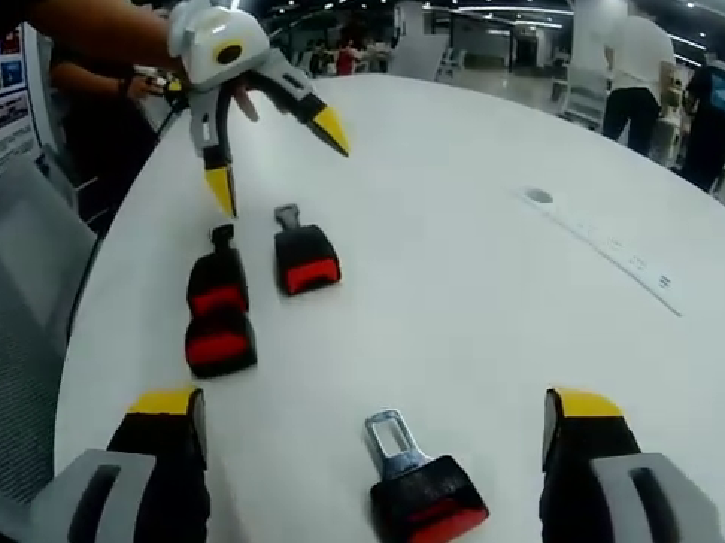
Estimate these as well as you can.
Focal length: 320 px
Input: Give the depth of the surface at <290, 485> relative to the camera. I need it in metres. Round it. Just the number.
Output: 0.15
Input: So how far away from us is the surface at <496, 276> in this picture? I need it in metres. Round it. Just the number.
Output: 0.28
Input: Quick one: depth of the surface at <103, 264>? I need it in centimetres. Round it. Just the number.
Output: 33
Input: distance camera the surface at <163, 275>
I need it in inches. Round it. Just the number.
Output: 12
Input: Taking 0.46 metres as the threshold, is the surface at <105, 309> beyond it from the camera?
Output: no
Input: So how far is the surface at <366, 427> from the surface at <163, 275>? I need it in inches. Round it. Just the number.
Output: 11
